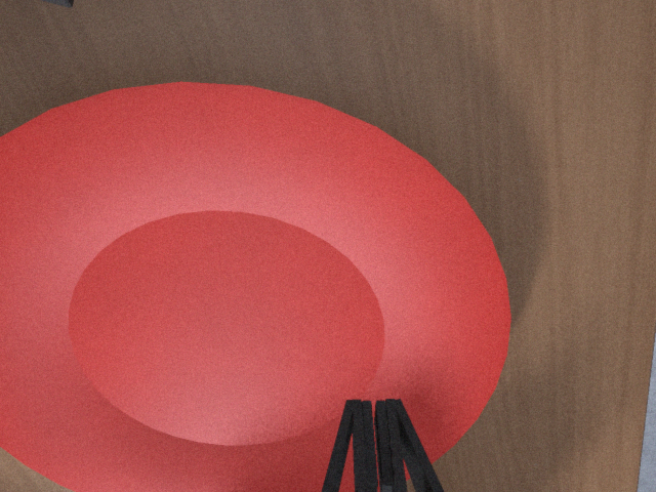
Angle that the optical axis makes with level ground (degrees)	57
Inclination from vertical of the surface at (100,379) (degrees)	90
